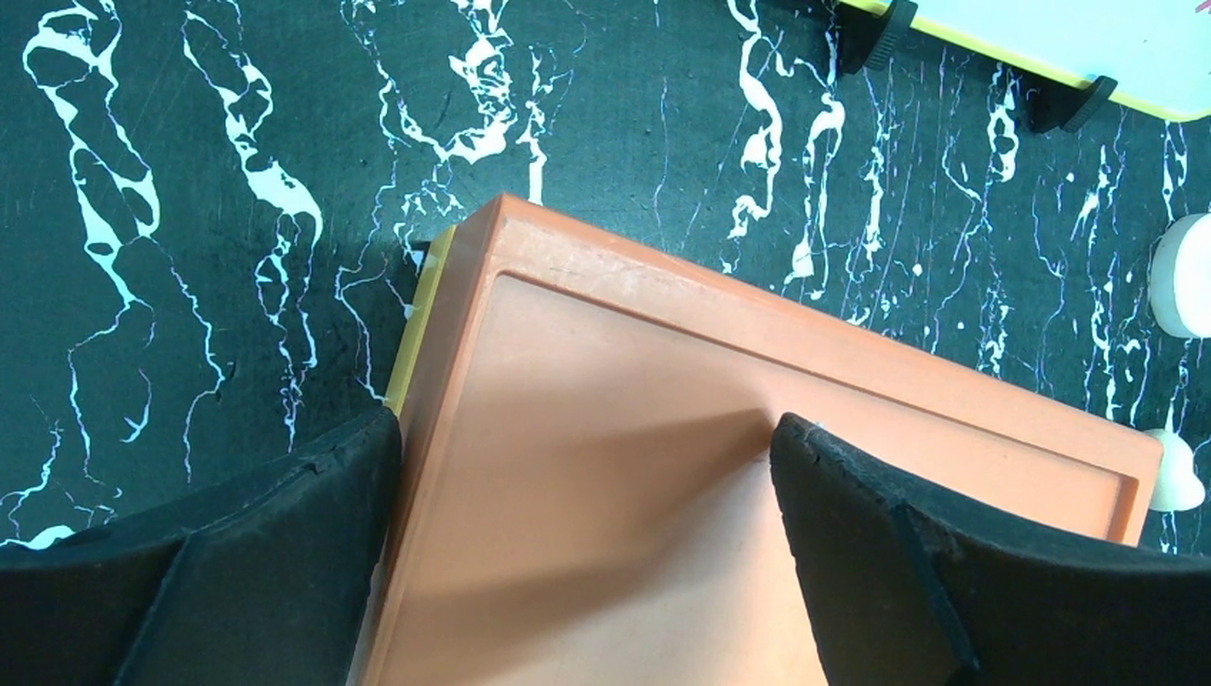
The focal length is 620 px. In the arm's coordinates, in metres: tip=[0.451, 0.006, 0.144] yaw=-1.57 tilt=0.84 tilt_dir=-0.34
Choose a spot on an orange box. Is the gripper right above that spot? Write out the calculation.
Orange box: pixel (603, 372)
Where the gripper would land: (584, 422)
Error right in the image ≈ -0.002 m
Error up in the image ≈ 0.014 m
Image right, in the arm's axes = (cos(yaw), sin(yaw)) = (cos(-1.57), sin(-1.57)) = (0.001, -1.000)
Image up, in the arm's axes = (-sin(yaw), cos(yaw)) = (1.000, 0.001)
Move = error right × image right + error up × image up = -0.002 × (0.001, -1.000) + 0.014 × (1.000, 0.001) = (0.014, 0.002) m
Target = tip + move = (0.451, 0.006) + (0.014, 0.002) = (0.465, 0.008) m
Distance to move = √(0.014² + 0.002²) = 0.014 m
Lined up (within 0.02 m)? 0.014 < 0.02, so yes
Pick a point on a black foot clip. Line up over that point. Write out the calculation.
Black foot clip: pixel (871, 35)
Where the gripper would land: (584, 422)
Error right in the image ≈ 0.186 m
Error up in the image ≈ 0.154 m
Image right, in the arm's axes = (cos(yaw), sin(yaw)) = (cos(-1.57), sin(-1.57)) = (0.001, -1.000)
Image up, in the arm's axes = (-sin(yaw), cos(yaw)) = (1.000, 0.001)
Move = error right × image right + error up × image up = 0.186 × (0.001, -1.000) + 0.154 × (1.000, 0.001) = (0.154, -0.186) m
Target = tip + move = (0.451, 0.006) + (0.154, -0.186) = (0.605, -0.180) m
Distance to move = √(0.154² + (-0.186)²) = 0.241 m
Already lined up (within 0.02 m)? 0.241 ≥ 0.02, so no
